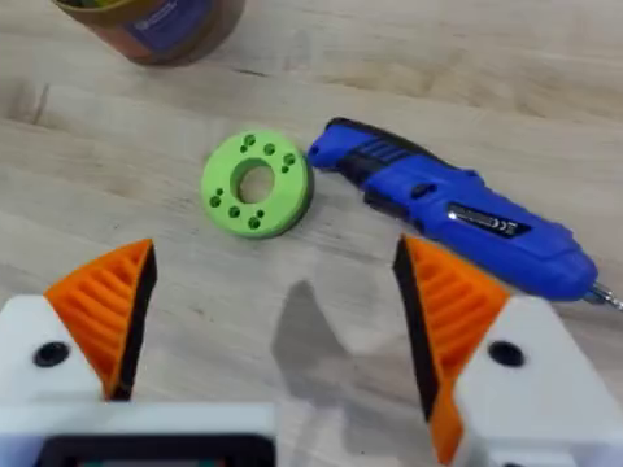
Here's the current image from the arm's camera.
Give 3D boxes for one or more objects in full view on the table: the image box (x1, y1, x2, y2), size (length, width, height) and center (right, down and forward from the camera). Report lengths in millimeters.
- green plastic ring: [201, 131, 312, 239], [89, 85, 22], [-42, -38, 384] mm

